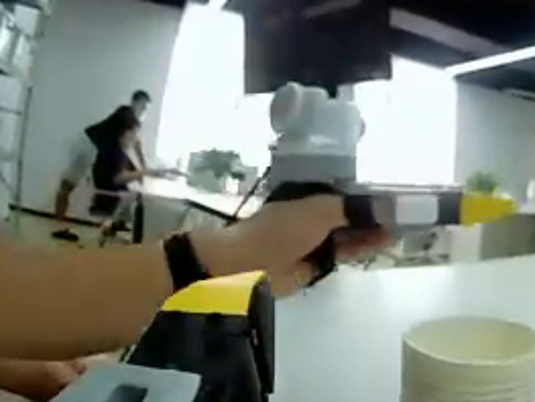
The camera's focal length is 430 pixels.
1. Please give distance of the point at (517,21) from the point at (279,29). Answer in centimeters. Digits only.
381
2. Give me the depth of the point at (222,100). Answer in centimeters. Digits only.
506
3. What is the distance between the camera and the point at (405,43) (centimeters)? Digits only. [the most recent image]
506
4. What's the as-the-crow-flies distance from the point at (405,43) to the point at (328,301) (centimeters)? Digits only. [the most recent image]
514
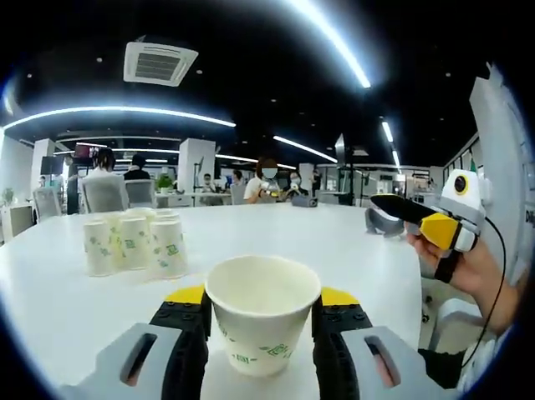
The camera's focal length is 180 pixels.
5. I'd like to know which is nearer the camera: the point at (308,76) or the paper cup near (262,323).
paper cup near (262,323)
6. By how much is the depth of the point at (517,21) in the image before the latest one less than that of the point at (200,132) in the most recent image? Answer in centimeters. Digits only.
94
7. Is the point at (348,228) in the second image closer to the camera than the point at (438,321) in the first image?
no
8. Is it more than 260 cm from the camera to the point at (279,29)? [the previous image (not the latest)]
no
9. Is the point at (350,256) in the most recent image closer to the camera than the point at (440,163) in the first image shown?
yes
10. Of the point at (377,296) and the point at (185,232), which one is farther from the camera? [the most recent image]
point at (185,232)
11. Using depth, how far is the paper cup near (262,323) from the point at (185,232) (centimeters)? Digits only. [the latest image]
49
